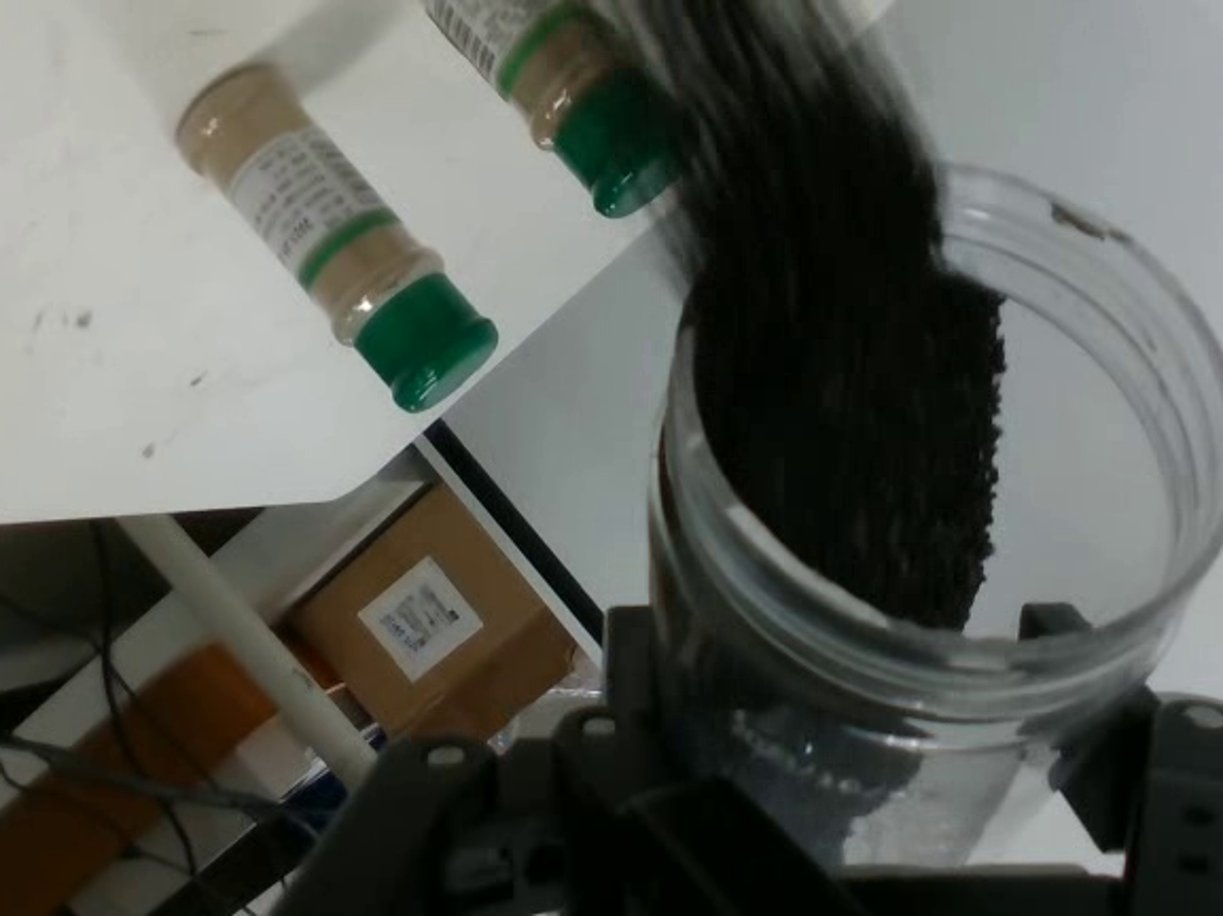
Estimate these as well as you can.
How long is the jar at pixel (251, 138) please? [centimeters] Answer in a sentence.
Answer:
The real-world length of the jar at pixel (251, 138) comes to approximately 10 centimeters.
